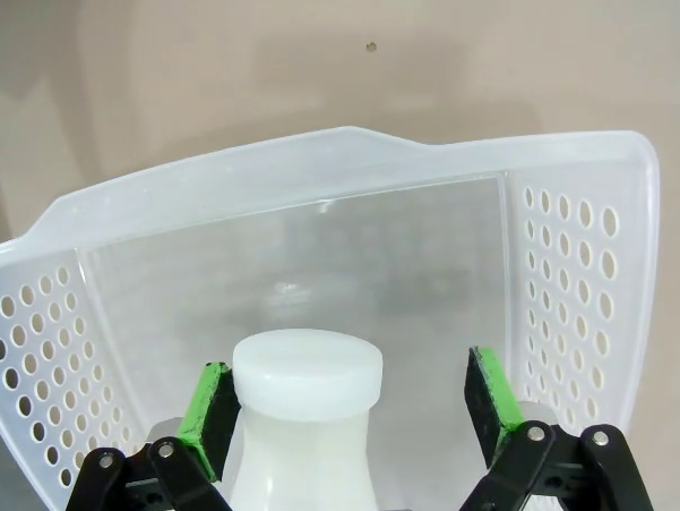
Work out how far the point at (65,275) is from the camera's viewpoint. ~16.1 cm
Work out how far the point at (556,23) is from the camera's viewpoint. ~13.0 cm
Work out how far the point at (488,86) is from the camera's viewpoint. ~13.9 cm
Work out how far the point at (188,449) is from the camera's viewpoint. ~9.3 cm
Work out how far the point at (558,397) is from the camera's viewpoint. ~13.8 cm
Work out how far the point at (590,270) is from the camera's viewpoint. ~10.8 cm
